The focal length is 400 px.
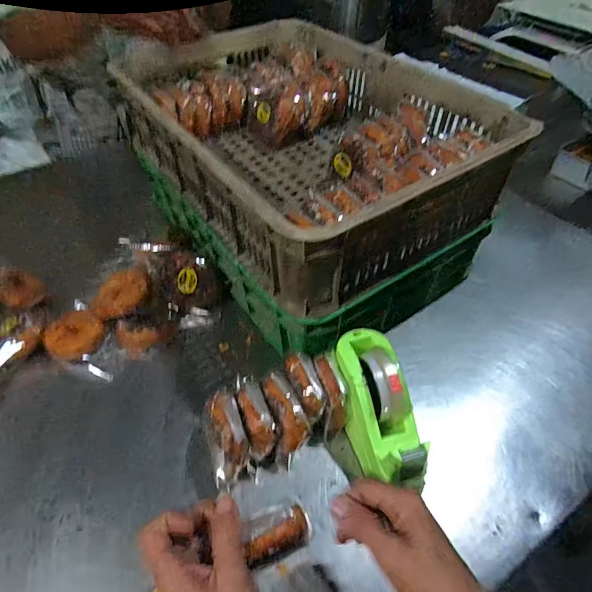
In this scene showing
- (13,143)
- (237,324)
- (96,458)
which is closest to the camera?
(96,458)

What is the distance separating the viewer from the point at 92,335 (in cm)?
63.0

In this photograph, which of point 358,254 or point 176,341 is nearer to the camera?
point 358,254

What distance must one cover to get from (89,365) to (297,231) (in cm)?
42.1

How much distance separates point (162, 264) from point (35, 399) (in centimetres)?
27.3

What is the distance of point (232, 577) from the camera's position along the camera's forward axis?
0.281 meters

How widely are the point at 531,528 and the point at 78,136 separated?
133.8 centimetres

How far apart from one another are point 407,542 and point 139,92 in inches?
26.63

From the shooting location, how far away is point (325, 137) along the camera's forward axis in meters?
0.777

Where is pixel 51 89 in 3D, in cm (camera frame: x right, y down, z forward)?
(-65.2, -55.1, 106.4)

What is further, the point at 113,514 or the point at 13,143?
the point at 13,143

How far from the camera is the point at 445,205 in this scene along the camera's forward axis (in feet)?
1.819

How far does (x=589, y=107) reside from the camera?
827 millimetres

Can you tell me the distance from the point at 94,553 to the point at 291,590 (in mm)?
231

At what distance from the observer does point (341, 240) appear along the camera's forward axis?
0.428 metres

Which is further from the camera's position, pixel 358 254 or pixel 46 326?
pixel 46 326

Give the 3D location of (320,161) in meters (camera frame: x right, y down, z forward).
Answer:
(0.047, -0.250, 0.745)

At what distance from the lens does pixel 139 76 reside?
2.437ft

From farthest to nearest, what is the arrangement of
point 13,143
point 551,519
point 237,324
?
point 13,143 > point 237,324 > point 551,519

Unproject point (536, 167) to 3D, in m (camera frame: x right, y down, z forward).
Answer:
(0.603, -0.321, 1.001)

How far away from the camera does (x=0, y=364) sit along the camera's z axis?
1.950ft

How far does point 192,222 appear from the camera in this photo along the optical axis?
0.699 meters

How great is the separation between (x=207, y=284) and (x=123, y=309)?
13.9 centimetres
